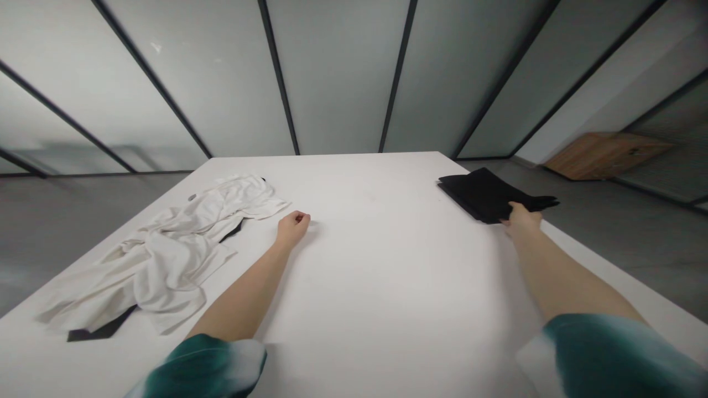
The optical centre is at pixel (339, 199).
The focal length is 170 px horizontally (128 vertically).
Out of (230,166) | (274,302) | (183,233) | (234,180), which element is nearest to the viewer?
(274,302)

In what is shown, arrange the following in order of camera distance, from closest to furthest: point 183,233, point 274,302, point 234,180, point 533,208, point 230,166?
point 274,302 < point 183,233 < point 533,208 < point 234,180 < point 230,166

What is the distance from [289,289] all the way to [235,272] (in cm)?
14.6

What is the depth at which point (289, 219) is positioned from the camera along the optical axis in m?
0.426

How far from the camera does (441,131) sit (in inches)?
73.09

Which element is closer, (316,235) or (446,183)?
(316,235)

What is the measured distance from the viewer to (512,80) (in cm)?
157.7

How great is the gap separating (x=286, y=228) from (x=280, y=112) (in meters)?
1.808

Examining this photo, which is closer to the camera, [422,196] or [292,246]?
[292,246]

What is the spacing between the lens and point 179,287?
0.329m

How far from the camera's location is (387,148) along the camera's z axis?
2.068 metres

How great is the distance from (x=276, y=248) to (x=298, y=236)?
5.8cm

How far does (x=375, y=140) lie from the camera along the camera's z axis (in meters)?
2.028

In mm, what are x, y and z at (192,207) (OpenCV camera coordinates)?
(-406, 29, 477)

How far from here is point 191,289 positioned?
333mm

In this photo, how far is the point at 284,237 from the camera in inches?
15.36

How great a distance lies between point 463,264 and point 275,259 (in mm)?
414

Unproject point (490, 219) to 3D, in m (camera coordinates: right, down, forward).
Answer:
(0.446, 0.077, 0.505)

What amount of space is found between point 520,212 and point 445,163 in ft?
1.579

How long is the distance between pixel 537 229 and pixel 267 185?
76.9cm

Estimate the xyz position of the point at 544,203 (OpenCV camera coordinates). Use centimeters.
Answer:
(55.8, 1.4, 46.5)

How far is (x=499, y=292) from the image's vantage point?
34.1cm

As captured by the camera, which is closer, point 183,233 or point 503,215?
point 183,233
